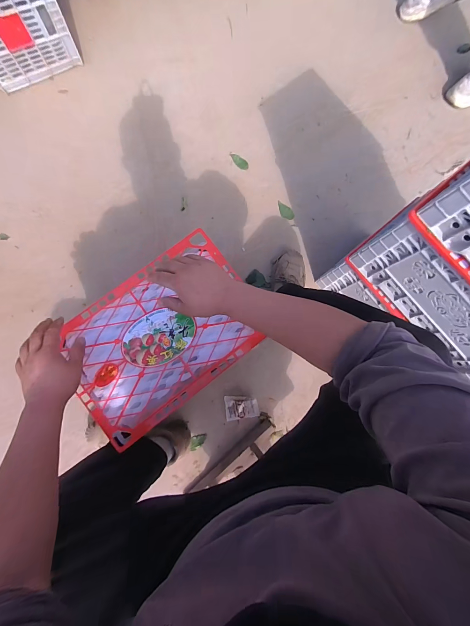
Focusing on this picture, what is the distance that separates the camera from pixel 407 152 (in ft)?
3.350

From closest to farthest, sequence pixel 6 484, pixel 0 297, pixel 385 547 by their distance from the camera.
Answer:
pixel 385 547 < pixel 6 484 < pixel 0 297

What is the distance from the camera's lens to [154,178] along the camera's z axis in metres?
0.909

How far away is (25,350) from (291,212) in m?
0.821

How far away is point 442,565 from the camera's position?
0.177 m

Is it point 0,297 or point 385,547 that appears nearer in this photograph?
point 385,547

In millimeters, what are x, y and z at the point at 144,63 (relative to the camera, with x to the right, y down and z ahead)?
(-299, -827, 955)

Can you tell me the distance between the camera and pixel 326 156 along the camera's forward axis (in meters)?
0.981

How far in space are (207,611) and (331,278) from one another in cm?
76.5

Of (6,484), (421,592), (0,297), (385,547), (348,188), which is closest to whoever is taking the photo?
(421,592)

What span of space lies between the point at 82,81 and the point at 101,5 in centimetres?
26.7

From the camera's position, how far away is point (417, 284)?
0.613 m

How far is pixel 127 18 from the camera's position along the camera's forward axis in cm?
95.9

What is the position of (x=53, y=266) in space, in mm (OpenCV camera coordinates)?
(-538, -137, 853)

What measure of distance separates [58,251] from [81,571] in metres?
0.785

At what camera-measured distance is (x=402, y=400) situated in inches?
11.26

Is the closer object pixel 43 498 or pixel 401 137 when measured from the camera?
pixel 43 498

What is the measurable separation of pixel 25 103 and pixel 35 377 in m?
1.000

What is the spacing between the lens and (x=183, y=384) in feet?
1.996

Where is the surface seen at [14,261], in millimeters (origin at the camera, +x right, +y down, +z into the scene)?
(-647, -151, 845)

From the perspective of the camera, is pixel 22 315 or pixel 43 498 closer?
pixel 43 498

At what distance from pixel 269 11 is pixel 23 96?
881mm

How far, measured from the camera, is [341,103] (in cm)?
102.2
